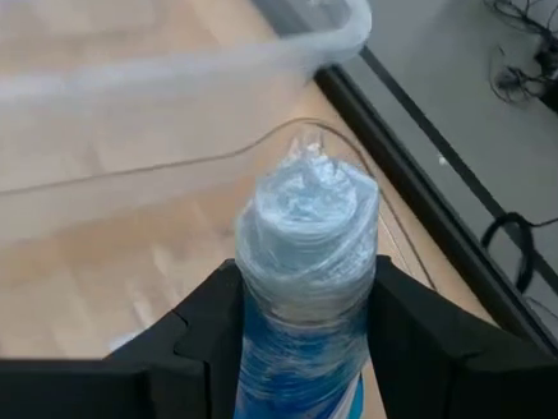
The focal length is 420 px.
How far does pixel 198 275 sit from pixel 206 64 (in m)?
0.16

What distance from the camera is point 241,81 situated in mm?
170

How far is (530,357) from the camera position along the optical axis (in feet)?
0.20

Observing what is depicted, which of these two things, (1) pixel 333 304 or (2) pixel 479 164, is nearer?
(1) pixel 333 304

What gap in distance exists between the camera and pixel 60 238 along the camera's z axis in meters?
0.26

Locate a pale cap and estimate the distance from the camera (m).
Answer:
(303, 233), 0.086 m

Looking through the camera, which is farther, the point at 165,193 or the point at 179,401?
the point at 165,193

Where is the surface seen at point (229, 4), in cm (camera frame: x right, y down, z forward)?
(-5.1, -20.9, 41.3)

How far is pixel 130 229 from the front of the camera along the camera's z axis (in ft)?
0.90

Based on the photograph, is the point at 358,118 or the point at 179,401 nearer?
the point at 179,401

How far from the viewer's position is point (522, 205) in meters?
1.85

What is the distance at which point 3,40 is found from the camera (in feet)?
1.01

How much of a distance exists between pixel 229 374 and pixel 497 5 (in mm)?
3031

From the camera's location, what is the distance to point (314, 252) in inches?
3.41

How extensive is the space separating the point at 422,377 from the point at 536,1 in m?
2.90

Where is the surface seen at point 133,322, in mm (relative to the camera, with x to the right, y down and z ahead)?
(-90, 69, 249)

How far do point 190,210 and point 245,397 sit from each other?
20.4 cm

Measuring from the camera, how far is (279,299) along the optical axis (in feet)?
0.29
